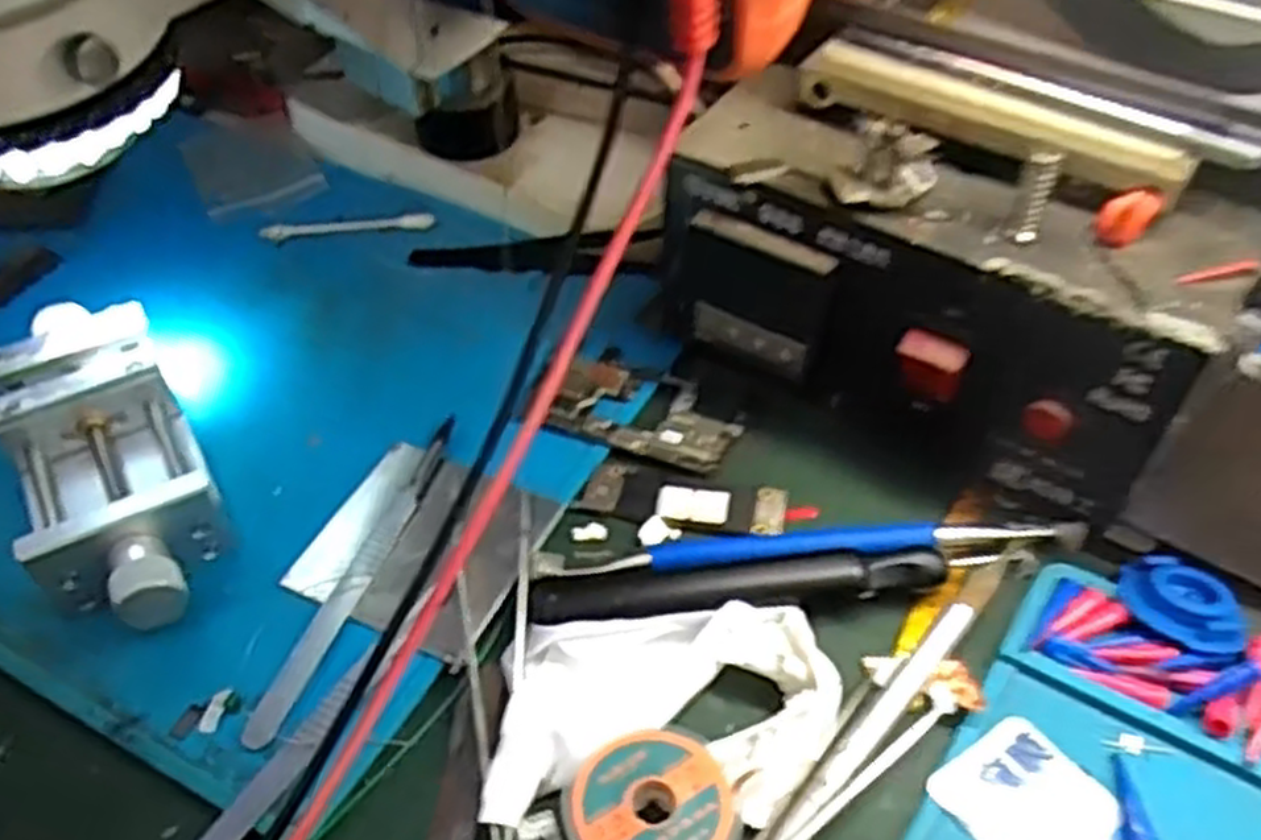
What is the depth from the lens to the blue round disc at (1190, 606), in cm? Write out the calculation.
Edges: (1117, 576), (1248, 634)
Actual size across the view ~ 4.1 cm
Size in the image = sqrt((1248 - 1117)**2 + (634 - 576)**2) = 143 px
Focal length ~ 1040 px
Distance = focal length * actual size / size in the image = 1040 * 4.1 / 143 = 29.8 cm
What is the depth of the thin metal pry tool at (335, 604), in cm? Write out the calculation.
Edges: (453, 420), (248, 749)
Actual size across the view ~ 12.1 cm
Size in the image = sqrt((453 - 248)**2 + (749 - 420)**2) = 388 px
Distance = focal length * actual size / size in the image = 1040 * 12.1 / 388 = 32.4 cm
